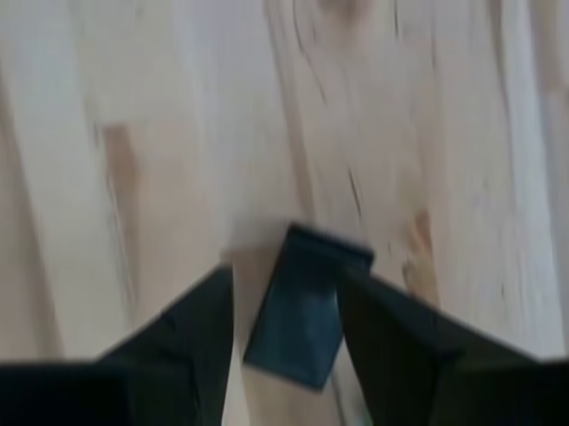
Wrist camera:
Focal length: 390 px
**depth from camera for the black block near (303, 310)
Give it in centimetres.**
15.4 centimeters

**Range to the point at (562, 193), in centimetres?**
15.4 centimeters

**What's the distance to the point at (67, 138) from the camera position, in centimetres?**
17.0 centimeters

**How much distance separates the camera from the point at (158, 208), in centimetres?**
17.0 centimeters

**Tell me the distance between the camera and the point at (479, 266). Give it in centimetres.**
16.0 centimeters

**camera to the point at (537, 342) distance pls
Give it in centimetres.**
16.1 centimeters

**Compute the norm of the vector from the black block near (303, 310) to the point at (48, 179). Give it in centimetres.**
13.2 centimeters

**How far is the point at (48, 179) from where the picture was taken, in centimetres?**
17.3 centimeters

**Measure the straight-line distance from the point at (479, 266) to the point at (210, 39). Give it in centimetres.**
14.5 centimeters

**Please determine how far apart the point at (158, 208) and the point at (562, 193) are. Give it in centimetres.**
16.4 centimeters

